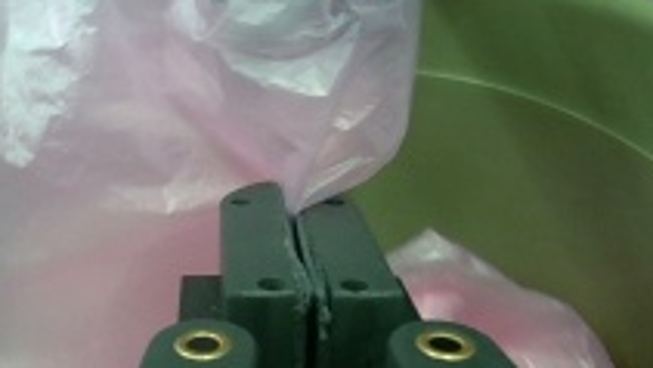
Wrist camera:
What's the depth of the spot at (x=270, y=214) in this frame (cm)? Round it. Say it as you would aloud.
ten centimetres
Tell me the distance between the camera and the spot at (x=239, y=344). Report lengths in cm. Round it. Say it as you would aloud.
seven centimetres
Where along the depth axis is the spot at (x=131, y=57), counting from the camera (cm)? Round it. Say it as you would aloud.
twelve centimetres
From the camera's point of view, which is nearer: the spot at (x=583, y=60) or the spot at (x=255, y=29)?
the spot at (x=255, y=29)
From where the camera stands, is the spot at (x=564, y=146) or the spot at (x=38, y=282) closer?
the spot at (x=38, y=282)
